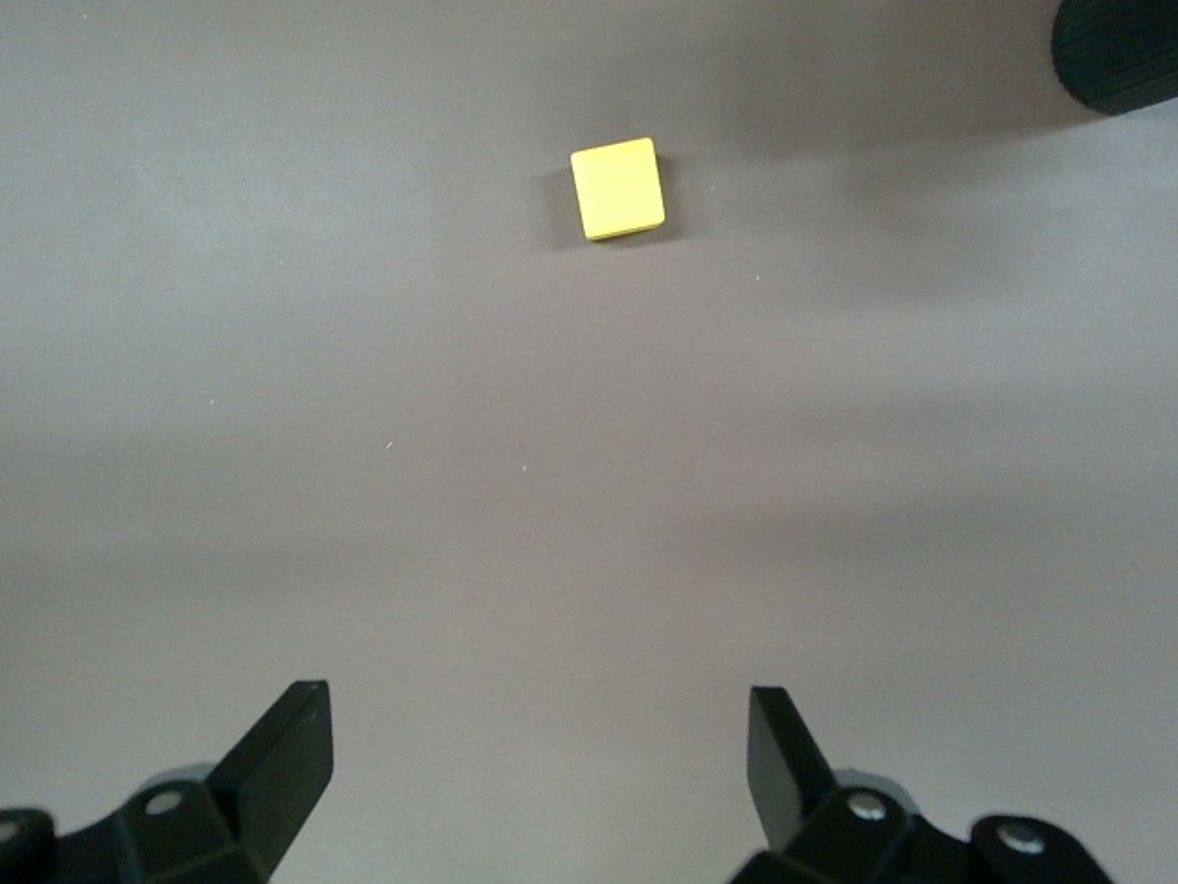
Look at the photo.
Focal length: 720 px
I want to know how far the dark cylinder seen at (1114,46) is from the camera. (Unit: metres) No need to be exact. About 0.40 metres.
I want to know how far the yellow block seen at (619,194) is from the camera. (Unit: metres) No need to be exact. About 0.43 metres.
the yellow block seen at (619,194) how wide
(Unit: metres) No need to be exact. About 0.05 metres.
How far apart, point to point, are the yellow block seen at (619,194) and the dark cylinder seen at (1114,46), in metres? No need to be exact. About 0.29 metres.
